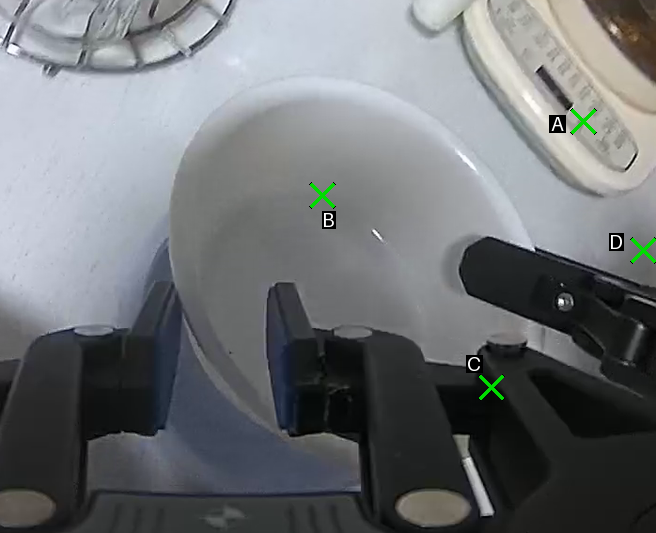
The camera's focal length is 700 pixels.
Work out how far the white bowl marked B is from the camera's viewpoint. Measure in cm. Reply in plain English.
The white bowl marked B appears at a camera distance of 21.0 centimetres.
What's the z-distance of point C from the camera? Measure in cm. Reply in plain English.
The camera is separated from point C by 9.9 centimetres.
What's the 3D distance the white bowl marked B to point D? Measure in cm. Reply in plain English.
The actual distance between the white bowl marked B and point D is close to 32.5 centimetres.
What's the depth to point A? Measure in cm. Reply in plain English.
In camera coordinates, point A has a depth of 40.0 centimetres.
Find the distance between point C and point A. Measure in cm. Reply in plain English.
The direct distance between point C and point A works out to 34.3 centimetres.
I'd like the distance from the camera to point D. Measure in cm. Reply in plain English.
The scene depth at point D is 45.0 centimetres.
